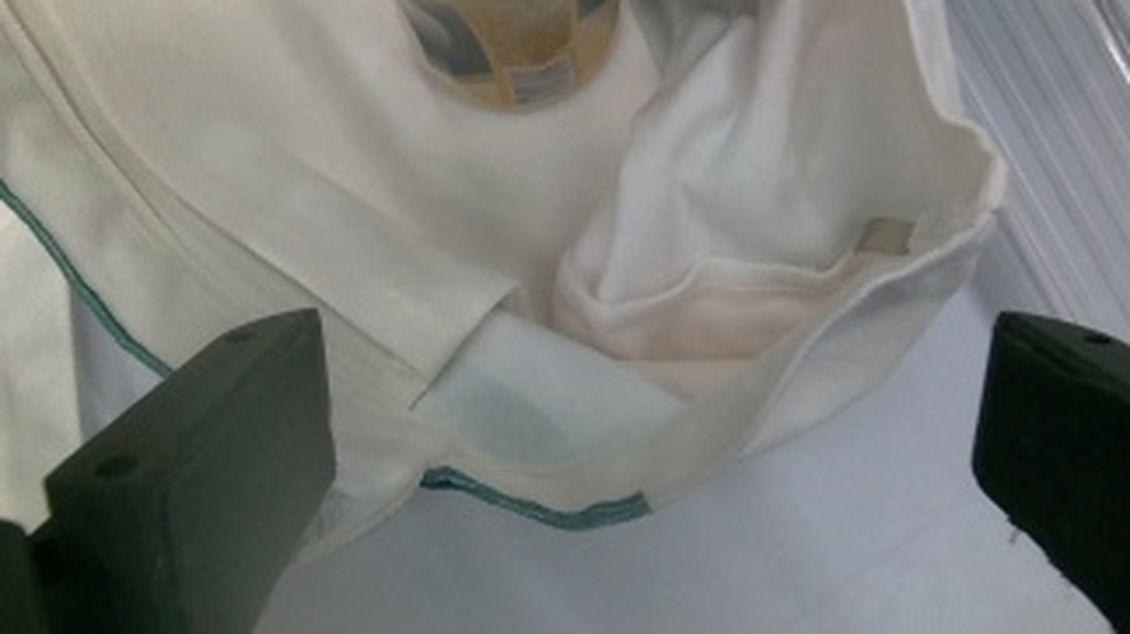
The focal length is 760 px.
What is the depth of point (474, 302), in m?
0.171
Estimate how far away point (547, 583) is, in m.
0.232
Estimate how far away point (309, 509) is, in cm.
9.0
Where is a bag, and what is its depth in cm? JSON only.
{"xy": [617, 274], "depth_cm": 17.9}
